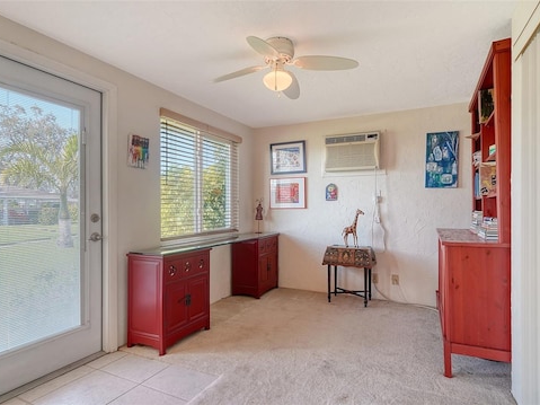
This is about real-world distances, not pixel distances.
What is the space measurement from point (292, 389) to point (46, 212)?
2005 millimetres

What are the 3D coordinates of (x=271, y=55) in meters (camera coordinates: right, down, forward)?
(0.01, -0.91, 1.90)

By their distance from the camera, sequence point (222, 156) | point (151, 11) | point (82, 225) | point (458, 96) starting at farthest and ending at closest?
1. point (222, 156)
2. point (458, 96)
3. point (82, 225)
4. point (151, 11)

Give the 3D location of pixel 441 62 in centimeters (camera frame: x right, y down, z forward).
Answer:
(135, -110, 239)

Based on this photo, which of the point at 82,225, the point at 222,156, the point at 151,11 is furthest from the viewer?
the point at 222,156

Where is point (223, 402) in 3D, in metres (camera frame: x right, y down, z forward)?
(-0.27, 1.17, 1.79)

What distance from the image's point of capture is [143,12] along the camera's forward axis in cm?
176

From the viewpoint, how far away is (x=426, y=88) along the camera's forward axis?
2.93 meters

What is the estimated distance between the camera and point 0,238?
185 cm

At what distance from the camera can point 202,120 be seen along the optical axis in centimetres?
349

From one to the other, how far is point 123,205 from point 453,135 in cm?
345

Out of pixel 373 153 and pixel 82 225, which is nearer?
pixel 82 225

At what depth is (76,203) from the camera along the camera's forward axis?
2.26m

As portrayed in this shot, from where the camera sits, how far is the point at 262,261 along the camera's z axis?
3901 mm

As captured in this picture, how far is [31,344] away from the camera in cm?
198

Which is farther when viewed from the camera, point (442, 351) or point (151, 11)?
point (442, 351)

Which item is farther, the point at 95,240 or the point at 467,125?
the point at 467,125

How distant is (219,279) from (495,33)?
11.2 ft

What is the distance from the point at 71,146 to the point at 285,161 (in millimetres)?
2648

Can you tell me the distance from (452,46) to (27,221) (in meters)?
3.12

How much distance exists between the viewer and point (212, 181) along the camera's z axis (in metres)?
3.72

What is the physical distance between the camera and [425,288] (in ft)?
11.5

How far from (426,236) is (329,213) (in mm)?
1166
